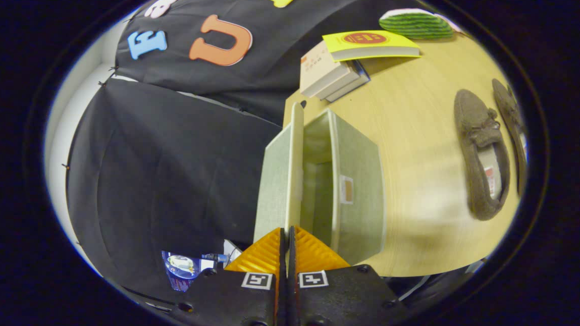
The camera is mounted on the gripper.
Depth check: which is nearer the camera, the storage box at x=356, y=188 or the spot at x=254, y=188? The storage box at x=356, y=188
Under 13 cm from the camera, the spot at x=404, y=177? No
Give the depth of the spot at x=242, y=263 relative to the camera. 8.0 cm
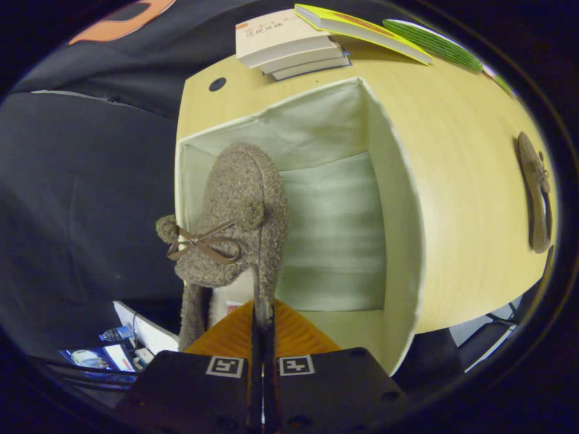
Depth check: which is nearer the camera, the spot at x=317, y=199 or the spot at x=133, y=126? The spot at x=317, y=199
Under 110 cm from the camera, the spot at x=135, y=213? Yes
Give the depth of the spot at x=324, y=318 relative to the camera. 26.5 cm
